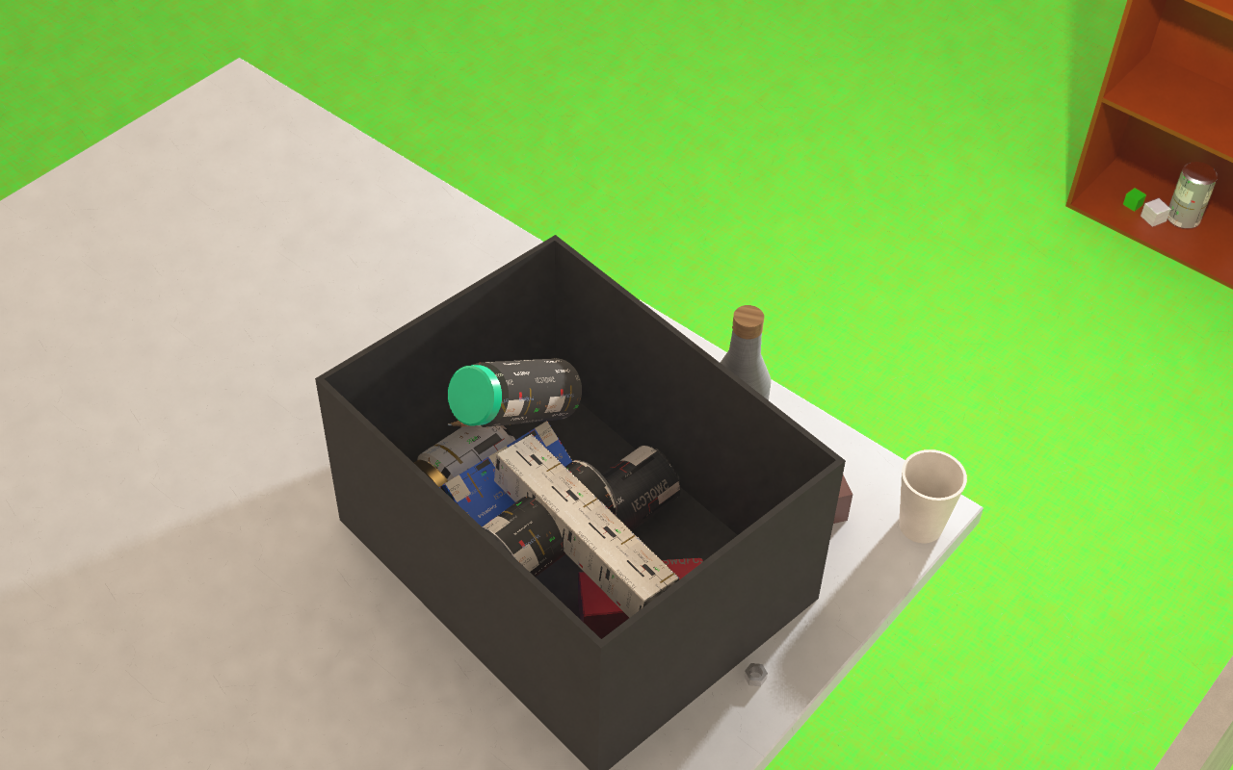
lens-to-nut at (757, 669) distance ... 1.59 metres
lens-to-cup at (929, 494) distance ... 1.71 metres
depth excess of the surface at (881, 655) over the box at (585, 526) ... 1.09 metres
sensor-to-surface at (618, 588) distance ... 1.45 metres
